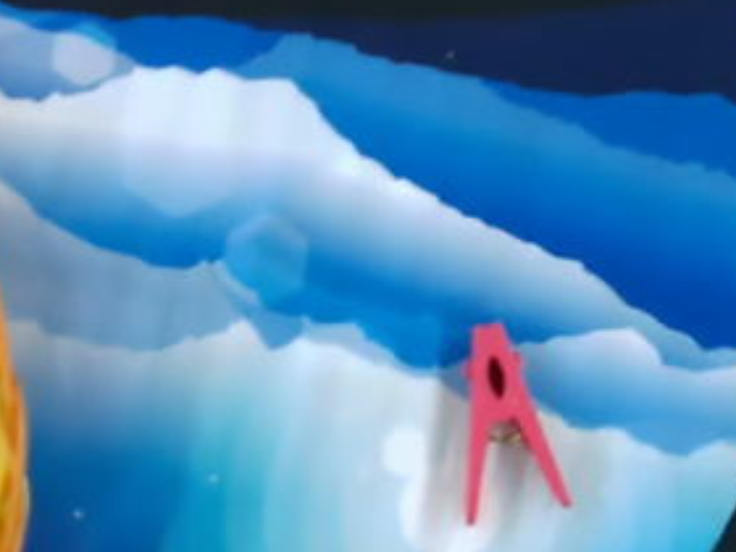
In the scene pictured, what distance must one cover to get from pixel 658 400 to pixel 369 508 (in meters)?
0.089

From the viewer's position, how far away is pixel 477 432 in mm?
334

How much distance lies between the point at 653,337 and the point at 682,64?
8.3 centimetres

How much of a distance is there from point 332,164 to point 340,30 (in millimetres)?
41

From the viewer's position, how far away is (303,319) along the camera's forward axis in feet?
1.140

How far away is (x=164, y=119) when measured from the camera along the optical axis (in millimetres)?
358

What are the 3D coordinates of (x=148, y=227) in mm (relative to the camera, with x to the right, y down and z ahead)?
(-63, -14, 354)

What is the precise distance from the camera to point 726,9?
0.349 m

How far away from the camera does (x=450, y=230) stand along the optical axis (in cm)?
34.7

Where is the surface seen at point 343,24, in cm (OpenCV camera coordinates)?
(-0.7, -7.5, 35.7)

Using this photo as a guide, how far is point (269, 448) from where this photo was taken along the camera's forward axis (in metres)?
0.344

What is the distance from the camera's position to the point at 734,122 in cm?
34.5

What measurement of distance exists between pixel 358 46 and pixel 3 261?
4.74 inches

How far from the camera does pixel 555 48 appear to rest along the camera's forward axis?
13.85 inches

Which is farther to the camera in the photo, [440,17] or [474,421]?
[440,17]

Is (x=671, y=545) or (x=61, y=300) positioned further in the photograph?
(x=61, y=300)

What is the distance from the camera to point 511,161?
34.9 cm

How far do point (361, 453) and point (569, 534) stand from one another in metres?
0.064

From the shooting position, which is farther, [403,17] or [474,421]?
[403,17]

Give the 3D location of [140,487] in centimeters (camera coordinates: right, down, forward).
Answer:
(-6.4, 6.0, 34.6)

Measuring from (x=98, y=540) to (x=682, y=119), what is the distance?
0.208 m
